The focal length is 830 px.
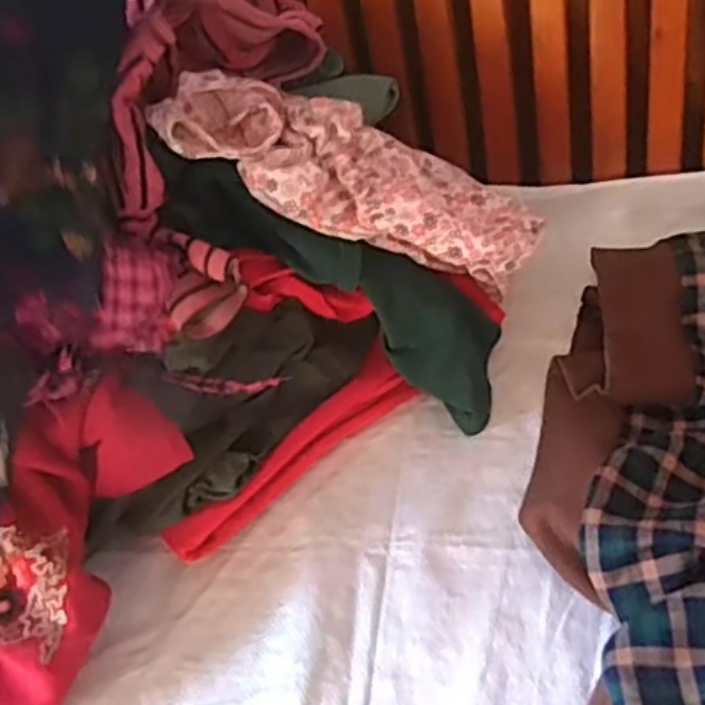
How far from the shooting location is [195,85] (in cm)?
52.7

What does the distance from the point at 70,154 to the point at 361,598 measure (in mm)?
332

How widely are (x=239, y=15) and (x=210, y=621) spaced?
1.293 ft

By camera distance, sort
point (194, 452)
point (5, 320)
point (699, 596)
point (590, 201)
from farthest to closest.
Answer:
point (590, 201) > point (194, 452) > point (5, 320) > point (699, 596)

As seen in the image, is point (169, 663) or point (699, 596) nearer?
point (699, 596)

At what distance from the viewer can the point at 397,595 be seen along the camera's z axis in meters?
0.535

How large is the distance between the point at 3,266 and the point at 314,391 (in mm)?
228

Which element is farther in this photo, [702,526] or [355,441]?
[355,441]

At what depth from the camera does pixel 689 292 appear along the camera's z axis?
1.996 feet

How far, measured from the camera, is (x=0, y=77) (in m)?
0.467

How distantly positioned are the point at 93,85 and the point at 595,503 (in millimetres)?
395

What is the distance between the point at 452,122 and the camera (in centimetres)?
69.9

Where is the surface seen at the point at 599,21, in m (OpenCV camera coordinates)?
(0.188, -0.252, 0.607)

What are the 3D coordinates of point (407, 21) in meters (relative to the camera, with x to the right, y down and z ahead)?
(0.045, -0.269, 0.654)

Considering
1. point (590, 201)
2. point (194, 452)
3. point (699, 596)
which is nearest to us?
point (699, 596)

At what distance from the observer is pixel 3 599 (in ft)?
1.716

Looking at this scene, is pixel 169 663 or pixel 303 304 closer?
pixel 169 663

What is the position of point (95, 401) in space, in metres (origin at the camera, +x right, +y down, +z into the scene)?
(-0.167, 0.031, 0.554)

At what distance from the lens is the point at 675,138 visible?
654mm

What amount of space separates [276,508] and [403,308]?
16.4 cm

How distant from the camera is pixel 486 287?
0.634 m

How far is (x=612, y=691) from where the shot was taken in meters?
0.426

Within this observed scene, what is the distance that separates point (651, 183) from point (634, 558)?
34.6 centimetres
